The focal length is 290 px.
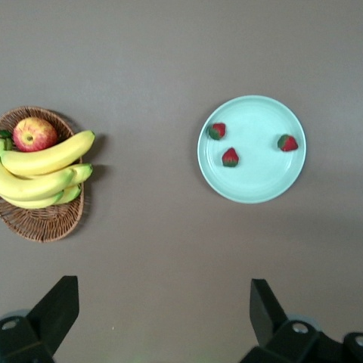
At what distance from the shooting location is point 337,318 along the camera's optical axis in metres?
0.61

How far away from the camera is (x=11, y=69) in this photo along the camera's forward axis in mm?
593

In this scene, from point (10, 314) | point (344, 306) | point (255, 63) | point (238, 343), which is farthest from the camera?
point (10, 314)

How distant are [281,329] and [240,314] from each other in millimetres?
584

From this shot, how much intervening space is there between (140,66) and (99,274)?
45.1 centimetres

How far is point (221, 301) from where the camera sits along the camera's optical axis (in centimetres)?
63.1

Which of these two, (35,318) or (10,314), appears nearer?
(35,318)

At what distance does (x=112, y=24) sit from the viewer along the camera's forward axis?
0.56m

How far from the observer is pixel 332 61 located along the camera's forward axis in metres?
0.53

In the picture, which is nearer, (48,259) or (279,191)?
(279,191)

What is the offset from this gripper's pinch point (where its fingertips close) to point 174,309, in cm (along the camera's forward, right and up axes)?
(48.4, -0.7, -22.1)

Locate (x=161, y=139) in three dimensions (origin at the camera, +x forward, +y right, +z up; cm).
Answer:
(58.6, -4.0, 8.3)

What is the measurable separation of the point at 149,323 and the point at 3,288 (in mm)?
357

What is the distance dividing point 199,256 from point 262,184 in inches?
7.90

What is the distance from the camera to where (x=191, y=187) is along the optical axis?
595mm

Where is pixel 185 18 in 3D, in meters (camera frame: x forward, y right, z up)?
(0.541, 0.008, 0.301)

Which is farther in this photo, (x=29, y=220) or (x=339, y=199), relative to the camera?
(x=29, y=220)

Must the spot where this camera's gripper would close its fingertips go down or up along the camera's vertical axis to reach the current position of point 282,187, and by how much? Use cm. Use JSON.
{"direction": "up", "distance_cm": 5.3}

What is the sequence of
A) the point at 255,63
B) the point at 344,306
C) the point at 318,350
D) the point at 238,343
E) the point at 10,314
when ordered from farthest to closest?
the point at 10,314
the point at 238,343
the point at 344,306
the point at 255,63
the point at 318,350

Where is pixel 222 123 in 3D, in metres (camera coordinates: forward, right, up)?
(0.553, 0.078, 0.109)

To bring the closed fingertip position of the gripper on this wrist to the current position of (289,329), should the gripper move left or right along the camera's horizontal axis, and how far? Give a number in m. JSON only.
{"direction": "right", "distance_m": 0.048}

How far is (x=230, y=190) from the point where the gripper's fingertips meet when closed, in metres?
0.42

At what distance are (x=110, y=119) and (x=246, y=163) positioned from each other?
0.28 m

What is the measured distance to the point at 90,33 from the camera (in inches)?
22.20

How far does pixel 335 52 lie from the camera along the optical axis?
52.3 cm

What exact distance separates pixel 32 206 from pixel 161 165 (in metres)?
0.26

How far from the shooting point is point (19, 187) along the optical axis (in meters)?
0.53
